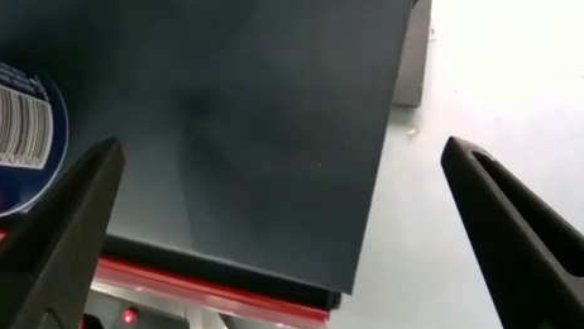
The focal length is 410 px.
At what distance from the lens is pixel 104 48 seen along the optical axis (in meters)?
0.166

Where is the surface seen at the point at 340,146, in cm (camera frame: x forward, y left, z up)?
(16.4, -1.8, 0.7)

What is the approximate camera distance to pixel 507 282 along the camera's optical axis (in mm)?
96

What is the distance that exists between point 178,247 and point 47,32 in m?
0.107

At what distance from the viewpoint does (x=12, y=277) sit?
2.68 inches

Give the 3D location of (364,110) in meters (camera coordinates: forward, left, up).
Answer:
(0.165, -0.028, 0.021)

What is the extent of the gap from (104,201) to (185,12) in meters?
0.097

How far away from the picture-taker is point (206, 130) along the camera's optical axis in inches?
6.45

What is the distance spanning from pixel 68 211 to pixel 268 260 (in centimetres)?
8.8

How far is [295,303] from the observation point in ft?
0.556

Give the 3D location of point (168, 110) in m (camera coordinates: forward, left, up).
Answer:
(0.164, 0.050, 0.022)

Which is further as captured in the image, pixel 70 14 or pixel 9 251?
pixel 70 14

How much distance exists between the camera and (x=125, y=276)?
174 mm

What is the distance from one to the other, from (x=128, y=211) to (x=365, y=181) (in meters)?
0.094

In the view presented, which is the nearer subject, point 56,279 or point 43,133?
point 56,279

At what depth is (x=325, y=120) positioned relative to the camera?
0.165 m

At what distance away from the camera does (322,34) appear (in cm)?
16.8

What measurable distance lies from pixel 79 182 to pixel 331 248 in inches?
3.82

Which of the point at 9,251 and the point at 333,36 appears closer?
the point at 9,251

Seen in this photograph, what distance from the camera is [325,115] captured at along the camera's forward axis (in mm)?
165

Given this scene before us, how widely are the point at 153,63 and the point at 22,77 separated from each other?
50 millimetres
